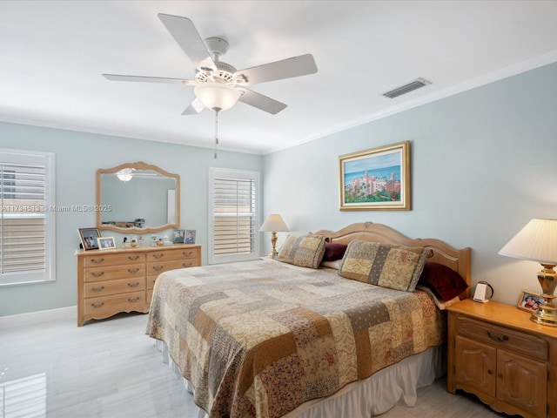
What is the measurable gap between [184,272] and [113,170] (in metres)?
2.17

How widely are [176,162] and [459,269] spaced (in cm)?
406

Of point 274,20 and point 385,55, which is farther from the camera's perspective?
point 385,55

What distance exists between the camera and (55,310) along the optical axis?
3.77m

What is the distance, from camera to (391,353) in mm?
2029

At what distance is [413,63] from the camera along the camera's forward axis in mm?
2244

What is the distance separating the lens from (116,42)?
1934 millimetres

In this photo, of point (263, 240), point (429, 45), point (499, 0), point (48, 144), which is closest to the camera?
point (499, 0)

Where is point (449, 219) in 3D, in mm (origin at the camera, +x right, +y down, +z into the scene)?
(1621, 95, 2738)

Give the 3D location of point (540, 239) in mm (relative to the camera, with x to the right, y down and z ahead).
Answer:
(1714, 202, 1887)

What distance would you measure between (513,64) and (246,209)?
13.3 feet

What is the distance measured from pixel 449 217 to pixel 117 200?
4.22m

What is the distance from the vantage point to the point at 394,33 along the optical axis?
1868 millimetres

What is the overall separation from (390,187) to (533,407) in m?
2.09

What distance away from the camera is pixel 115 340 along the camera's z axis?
3.16 m

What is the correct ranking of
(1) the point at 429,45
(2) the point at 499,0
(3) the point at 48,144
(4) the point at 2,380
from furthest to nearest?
(3) the point at 48,144, (4) the point at 2,380, (1) the point at 429,45, (2) the point at 499,0

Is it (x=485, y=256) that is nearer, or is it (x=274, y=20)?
(x=274, y=20)

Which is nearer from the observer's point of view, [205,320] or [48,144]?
[205,320]

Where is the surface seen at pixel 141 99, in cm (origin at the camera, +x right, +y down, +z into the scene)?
(-140, -112, 295)

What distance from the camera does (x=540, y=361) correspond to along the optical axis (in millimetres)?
1835

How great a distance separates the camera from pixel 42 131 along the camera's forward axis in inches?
146

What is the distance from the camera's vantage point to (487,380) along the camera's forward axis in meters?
2.06

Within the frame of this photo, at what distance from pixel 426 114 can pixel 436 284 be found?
5.53ft
